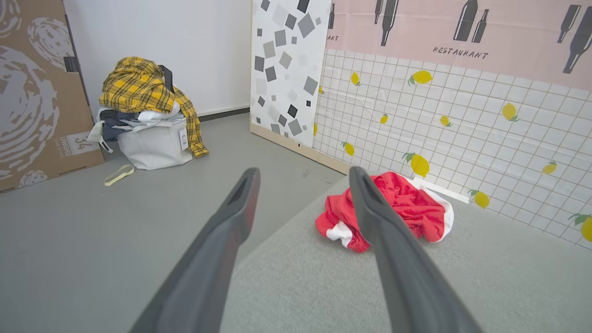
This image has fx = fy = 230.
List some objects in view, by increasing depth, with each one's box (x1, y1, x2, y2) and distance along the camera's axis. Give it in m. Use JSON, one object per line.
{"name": "red cloth", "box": [315, 172, 446, 253], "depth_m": 0.351}
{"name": "yellow plaid shirt", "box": [99, 57, 209, 157], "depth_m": 0.965}
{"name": "yellow strap", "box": [104, 164, 135, 186], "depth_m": 1.074}
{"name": "white fabric basket", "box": [117, 118, 193, 170], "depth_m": 1.091}

